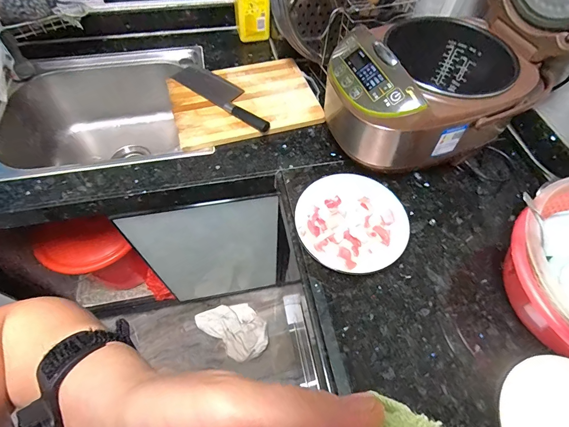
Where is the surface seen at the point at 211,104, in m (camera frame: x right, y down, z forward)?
(-0.165, -0.245, 0.714)

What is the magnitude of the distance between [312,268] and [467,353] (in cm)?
26.3

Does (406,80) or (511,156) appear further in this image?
(511,156)

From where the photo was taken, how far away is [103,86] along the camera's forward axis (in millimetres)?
832

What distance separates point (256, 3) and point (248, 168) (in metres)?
0.47

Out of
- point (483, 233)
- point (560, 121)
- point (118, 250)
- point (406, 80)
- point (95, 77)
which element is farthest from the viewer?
point (118, 250)

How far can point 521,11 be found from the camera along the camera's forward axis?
554mm

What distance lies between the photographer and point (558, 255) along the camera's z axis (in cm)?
45.1

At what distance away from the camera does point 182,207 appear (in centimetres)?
68.8

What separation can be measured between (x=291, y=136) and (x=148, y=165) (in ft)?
1.00

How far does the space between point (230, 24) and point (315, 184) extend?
0.62 metres

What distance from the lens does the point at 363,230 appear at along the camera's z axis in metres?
0.56

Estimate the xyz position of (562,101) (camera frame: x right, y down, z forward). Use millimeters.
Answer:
(557, -224, 636)

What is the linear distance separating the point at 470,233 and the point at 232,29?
32.12 inches

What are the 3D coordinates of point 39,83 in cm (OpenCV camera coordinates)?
(-60.1, -31.9, 77.7)

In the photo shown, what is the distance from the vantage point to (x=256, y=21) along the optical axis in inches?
33.17

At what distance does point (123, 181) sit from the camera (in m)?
0.62

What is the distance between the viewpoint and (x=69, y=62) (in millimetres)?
785

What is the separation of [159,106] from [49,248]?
499mm

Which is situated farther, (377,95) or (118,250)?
(118,250)

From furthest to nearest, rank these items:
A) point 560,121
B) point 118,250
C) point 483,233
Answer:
point 118,250
point 560,121
point 483,233

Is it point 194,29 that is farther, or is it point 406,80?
point 194,29

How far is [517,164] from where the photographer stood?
680mm
